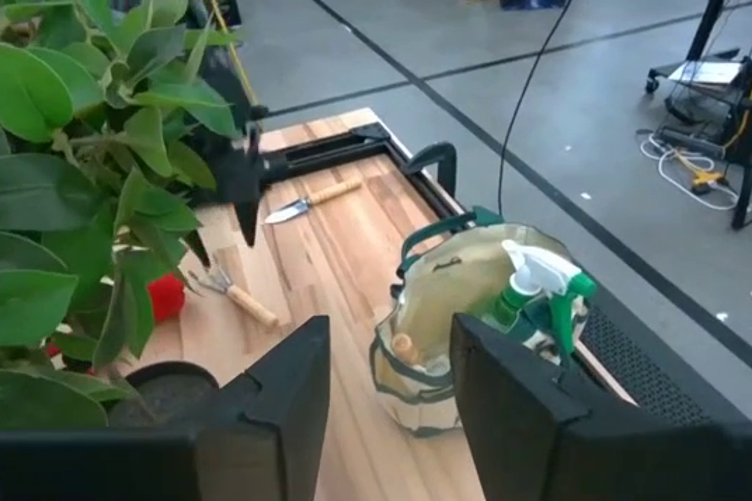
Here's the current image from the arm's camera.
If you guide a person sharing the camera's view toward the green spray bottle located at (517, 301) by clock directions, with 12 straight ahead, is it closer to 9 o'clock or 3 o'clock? 3 o'clock
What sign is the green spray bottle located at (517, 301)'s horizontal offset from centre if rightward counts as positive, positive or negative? positive
